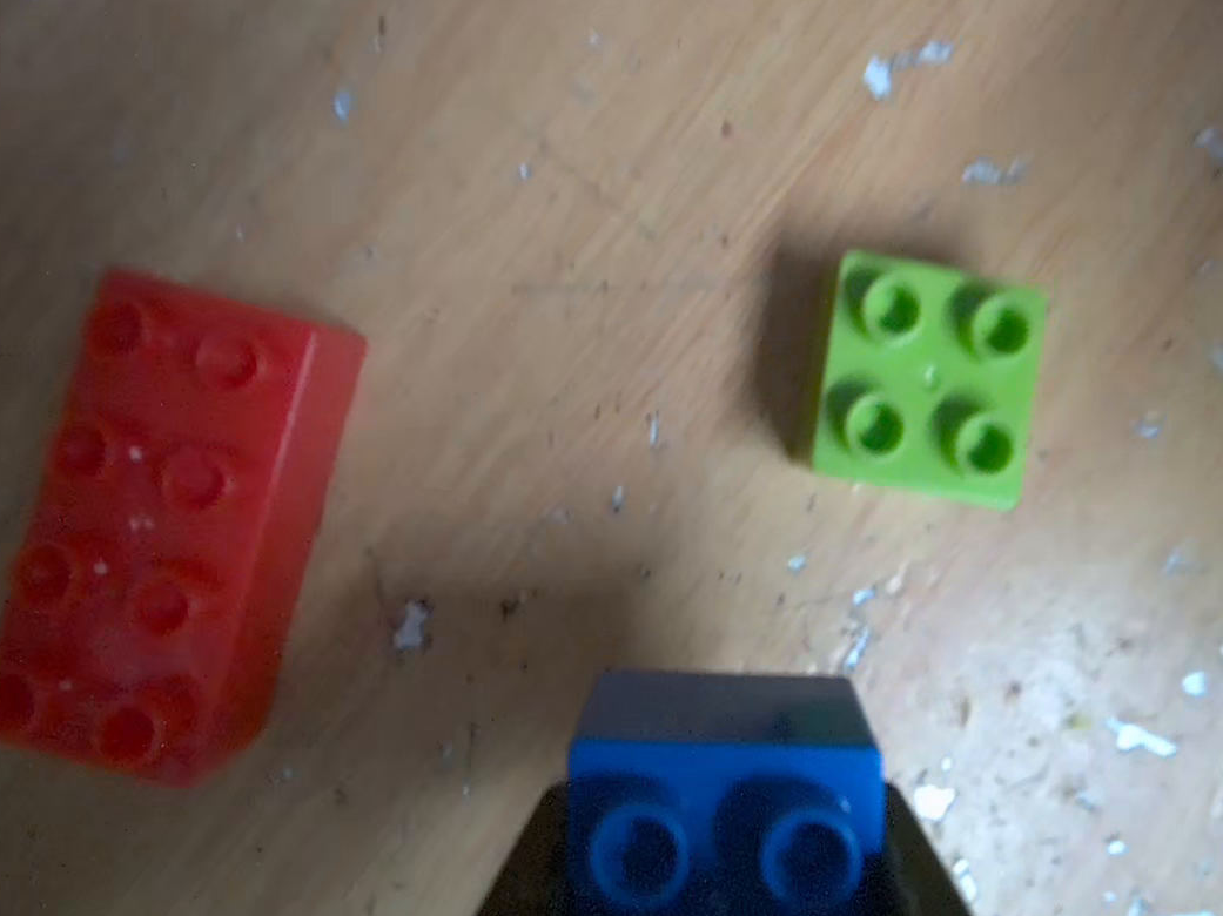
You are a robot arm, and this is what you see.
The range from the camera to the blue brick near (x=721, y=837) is 77 mm.
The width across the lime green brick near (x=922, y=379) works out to 31 mm.
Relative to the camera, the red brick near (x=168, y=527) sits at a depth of 108 mm.
